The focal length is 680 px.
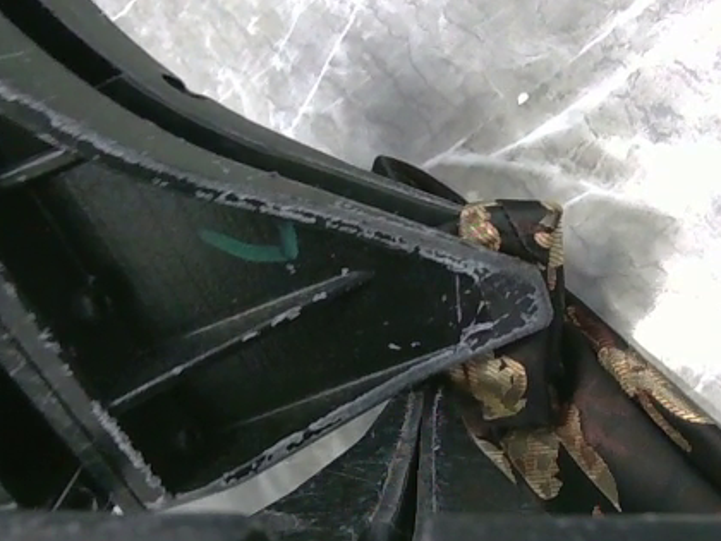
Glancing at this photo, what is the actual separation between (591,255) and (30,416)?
11.6 cm

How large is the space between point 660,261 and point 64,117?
11.3 centimetres

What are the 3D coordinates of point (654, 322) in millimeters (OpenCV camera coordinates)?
(64, 11, 139)

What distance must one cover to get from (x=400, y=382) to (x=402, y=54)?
0.104 m

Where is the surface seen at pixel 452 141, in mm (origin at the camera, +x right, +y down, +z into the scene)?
(25, -34, 180)

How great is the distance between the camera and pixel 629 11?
14.6cm

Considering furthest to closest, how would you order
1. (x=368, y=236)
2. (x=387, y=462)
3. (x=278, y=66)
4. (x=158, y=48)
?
(x=158, y=48) > (x=278, y=66) > (x=368, y=236) > (x=387, y=462)

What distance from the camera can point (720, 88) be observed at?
13.1cm

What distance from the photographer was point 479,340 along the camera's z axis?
0.412 ft

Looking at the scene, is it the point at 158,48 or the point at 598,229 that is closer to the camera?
the point at 598,229

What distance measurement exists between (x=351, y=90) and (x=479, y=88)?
0.156 ft

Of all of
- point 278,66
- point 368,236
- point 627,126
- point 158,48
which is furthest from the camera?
point 158,48

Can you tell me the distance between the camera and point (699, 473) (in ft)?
0.415

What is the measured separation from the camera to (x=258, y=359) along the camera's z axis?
0.127m

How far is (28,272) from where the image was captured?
11.0cm

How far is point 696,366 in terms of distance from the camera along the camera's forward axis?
0.434ft

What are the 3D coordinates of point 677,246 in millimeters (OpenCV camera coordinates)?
(67, -5, 136)

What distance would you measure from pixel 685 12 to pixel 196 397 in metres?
0.126

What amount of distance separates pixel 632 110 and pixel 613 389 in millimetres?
61

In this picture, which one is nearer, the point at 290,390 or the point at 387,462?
the point at 387,462

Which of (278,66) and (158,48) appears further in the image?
(158,48)

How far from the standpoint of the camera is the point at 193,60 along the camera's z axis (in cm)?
26.7

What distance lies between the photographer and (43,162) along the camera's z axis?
4.31 inches
